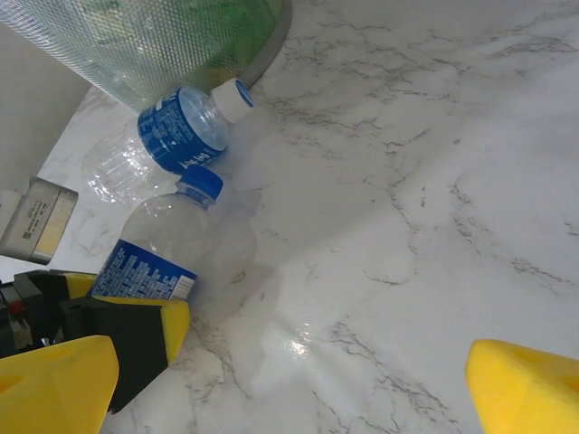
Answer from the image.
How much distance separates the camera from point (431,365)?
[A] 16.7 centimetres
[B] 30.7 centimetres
A

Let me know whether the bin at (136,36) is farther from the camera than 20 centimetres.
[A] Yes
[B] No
A

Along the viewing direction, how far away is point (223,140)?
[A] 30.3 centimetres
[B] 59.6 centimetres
A

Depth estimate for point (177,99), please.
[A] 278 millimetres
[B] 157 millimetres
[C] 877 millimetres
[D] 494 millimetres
A

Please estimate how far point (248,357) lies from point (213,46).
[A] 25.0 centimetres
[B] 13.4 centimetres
A

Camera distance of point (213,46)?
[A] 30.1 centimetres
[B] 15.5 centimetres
A

